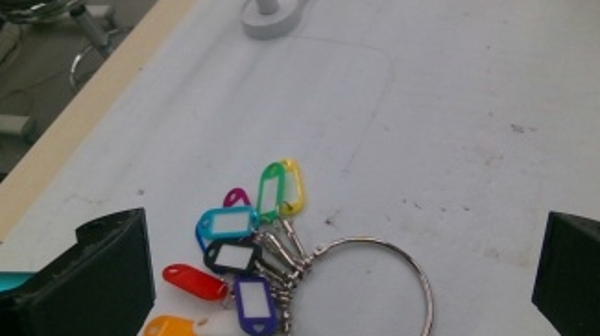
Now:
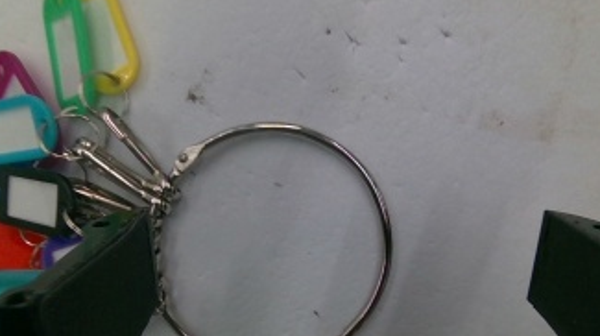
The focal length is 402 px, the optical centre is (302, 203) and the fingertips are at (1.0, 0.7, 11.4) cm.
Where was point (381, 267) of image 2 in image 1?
[425, 326]
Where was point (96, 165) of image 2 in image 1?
[272, 245]
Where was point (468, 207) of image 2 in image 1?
[479, 298]
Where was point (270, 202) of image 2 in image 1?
[362, 281]
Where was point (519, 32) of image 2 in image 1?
[505, 212]
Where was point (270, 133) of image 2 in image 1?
[367, 244]
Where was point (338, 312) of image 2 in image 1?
out of view
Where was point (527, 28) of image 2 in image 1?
[509, 211]
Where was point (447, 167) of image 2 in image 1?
[466, 274]
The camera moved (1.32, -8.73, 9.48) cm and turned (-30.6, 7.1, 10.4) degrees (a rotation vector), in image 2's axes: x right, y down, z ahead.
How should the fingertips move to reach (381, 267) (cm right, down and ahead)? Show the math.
Match in image 1: (425, 326)
Lens distortion: small
Without the rotation = (425, 326) rotated by (30.6, -7.1, -10.4) degrees = (371, 87)
Shift in y = 87 - 267 = -180 px
Pixels from centre = 87 - 203 = -116 px
Depth = (focal length · move down - pixels from centre · move ahead) / shift = (402 · (-8.73) - (-116) · 9.48) / (-180) = (-3509.46 - (-1099.68)) / (-180) = -2409.78 / (-180) = 13.4 cm
Right of the camera = (x - centre x) · depth / focal length = (381 - 302) · 13.4 / 402 = 2.6 cm
Down from the camera = (y - centre y) · depth / focal length = (267 - 203) · 13.4 / 402 = 2.1 cm
From the fingertips = (right, down, depth) - fingertips = (2.6, 2.1, 13.4) - (1.0, 0.7, 11.4) = (1.6, 1.4, 2.0) cm
Would the fingertips close on that exact spot? no
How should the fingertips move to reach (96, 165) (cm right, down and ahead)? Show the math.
Match in image 1: (272, 245)
Lens distortion: small
Without the rotation = (272, 245) rotated by (30.6, -7.1, -10.4) degrees = (203, 29)
Shift in y = 29 - 165 = -136 px
Pixels from centre = 29 - 203 = -174 px
Depth = (focal length · move down - pixels from centre · move ahead) / shift = (402 · (-8.73) - (-174) · 9.48) / (-136) = (-3509.46 - (-1649.52)) / (-136) = -1859.94 / (-136) = 13.7 cm
Right of the camera = (x - centre x) · depth / focal length = (96 - 302) · 13.7 / 402 = -7.0 cm
Down from the camera = (y - centre y) · depth / focal length = (165 - 203) · 13.7 / 402 = -1.3 cm
From the fingertips = (right, down, depth) - fingertips = (-7.0, -1.3, 13.7) - (1.0, 0.7, 11.4) = (-8.0, -2.0, 2.3) cm
Would the fingertips close on that exact spot? no
